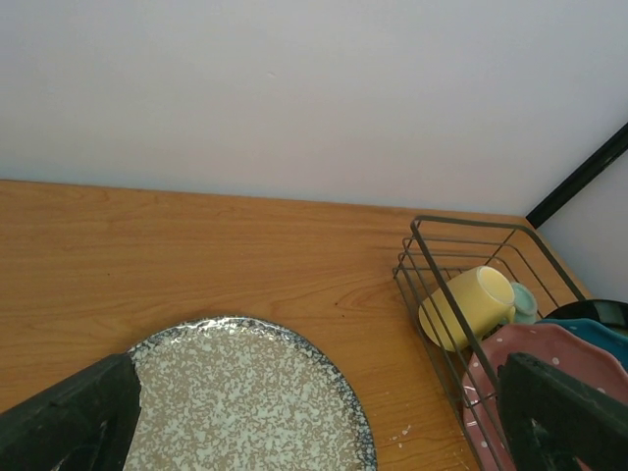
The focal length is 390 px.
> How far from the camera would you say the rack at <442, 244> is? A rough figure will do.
27 inches.
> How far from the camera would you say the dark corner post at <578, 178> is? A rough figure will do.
33 inches.
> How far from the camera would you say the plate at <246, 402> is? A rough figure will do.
15 inches.
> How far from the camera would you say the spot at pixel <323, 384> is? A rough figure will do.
16 inches.
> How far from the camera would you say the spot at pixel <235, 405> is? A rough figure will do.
15 inches.
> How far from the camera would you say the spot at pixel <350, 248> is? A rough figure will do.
23 inches.
